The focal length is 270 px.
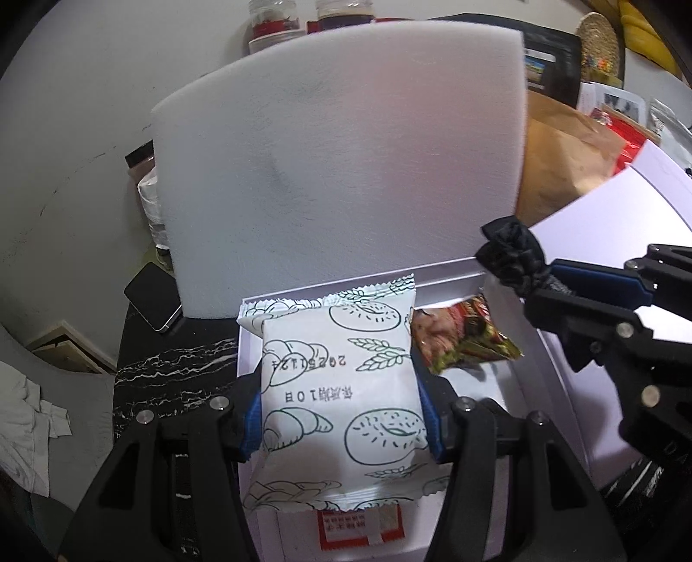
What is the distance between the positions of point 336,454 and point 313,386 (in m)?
0.022

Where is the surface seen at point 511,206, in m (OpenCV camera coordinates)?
(0.121, -0.054, 0.161)

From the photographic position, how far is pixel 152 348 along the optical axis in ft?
0.760

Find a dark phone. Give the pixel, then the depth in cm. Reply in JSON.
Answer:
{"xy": [154, 302], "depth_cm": 26.3}

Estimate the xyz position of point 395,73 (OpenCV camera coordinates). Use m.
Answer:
(0.030, -0.123, 0.121)

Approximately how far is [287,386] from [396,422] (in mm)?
35

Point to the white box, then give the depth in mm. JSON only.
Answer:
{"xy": [450, 276], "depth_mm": 197}

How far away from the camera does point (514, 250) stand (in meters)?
0.091

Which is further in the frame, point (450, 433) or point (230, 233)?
point (230, 233)

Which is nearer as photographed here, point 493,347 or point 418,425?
point 418,425

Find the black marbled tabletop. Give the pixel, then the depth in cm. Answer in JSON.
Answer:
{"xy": [172, 368], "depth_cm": 21.6}

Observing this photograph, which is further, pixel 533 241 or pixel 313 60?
pixel 313 60

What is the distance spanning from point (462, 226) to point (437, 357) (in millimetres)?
93

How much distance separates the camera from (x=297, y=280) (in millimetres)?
205

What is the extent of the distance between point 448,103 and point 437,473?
0.184 meters

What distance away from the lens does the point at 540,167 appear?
0.176 m

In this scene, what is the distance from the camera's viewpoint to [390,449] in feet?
0.219

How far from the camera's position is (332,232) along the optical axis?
0.607 feet

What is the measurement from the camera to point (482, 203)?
16.3cm

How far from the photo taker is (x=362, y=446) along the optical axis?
6.6 cm

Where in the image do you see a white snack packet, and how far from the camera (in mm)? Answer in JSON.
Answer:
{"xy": [341, 389], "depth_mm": 75}
